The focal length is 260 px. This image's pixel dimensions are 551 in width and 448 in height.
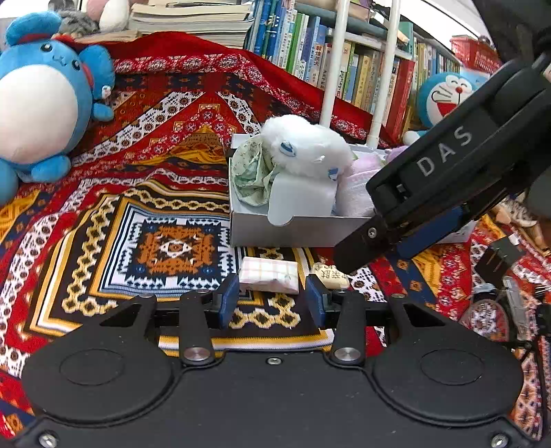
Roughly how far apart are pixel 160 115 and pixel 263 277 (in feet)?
1.05

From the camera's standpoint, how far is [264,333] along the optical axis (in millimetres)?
151

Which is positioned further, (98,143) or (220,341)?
(98,143)

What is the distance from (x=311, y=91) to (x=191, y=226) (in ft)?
1.11

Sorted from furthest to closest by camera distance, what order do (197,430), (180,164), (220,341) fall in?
(180,164)
(220,341)
(197,430)

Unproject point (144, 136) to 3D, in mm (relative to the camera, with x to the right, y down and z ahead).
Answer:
(-202, -127, 354)

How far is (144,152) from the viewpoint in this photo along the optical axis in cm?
34.9

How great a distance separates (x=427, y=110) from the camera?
0.42 m

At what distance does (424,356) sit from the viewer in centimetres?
5.2

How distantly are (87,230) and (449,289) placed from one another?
0.34 m

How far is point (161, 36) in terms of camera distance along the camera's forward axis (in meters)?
0.27

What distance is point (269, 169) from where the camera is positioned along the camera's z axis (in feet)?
0.84

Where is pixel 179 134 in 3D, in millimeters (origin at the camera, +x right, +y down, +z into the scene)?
(-146, -130, 367)

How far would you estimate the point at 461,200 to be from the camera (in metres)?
0.07

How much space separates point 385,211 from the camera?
0.08 m

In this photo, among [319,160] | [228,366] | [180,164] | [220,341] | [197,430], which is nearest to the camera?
[197,430]

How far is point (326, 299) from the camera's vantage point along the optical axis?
0.10m

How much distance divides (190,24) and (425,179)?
15.35 inches

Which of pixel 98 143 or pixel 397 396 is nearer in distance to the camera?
pixel 397 396

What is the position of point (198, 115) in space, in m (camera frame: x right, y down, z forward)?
(-0.117, -0.160, 0.368)

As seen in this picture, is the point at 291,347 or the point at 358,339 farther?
the point at 291,347

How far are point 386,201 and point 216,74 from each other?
356 mm

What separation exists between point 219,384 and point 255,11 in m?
0.47
